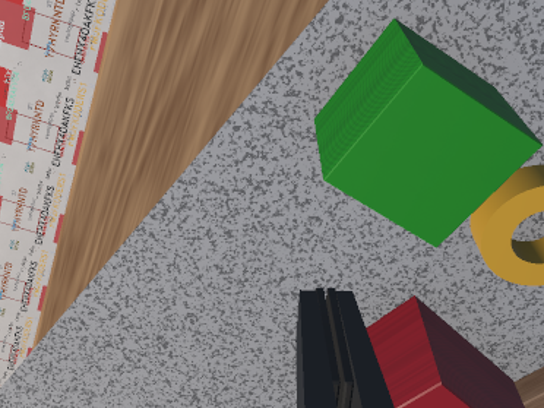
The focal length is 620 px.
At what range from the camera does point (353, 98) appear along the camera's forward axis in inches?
10.57

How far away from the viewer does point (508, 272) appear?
0.33 metres

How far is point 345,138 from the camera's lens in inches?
9.97

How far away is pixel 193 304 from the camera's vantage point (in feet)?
1.20

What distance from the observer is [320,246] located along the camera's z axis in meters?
0.34

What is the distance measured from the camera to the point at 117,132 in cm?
30.5

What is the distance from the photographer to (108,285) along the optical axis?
35.8cm

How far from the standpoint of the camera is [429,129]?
24.0cm

